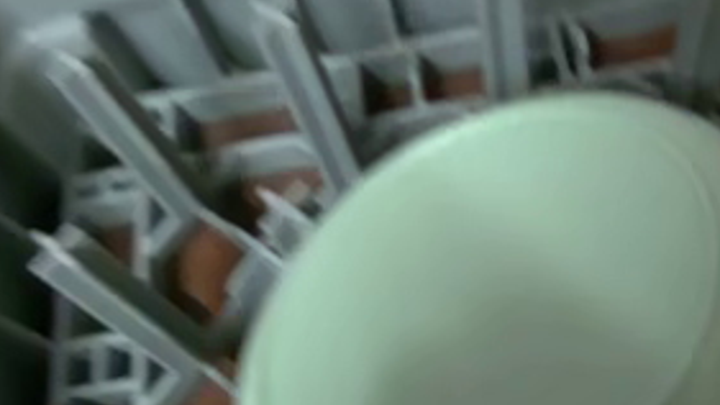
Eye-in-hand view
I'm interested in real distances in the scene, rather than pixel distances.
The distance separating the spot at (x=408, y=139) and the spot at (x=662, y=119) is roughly 140mm.
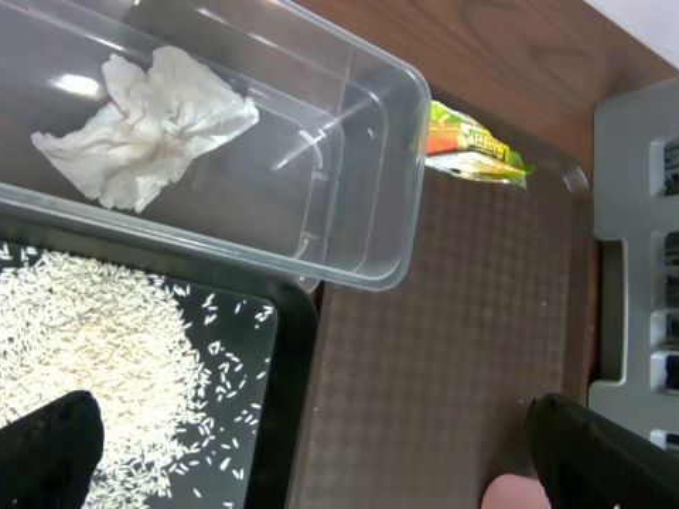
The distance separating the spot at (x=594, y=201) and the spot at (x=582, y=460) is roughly 508mm.
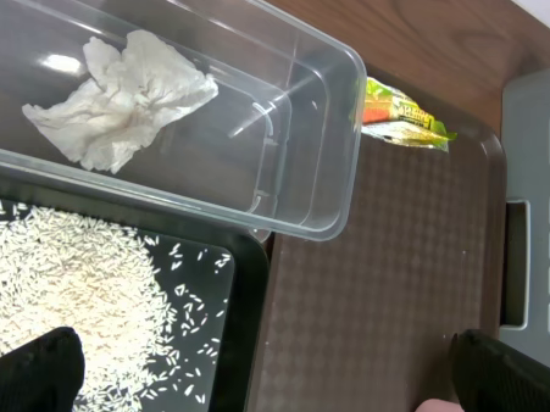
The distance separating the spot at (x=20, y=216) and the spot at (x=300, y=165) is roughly 196mm.
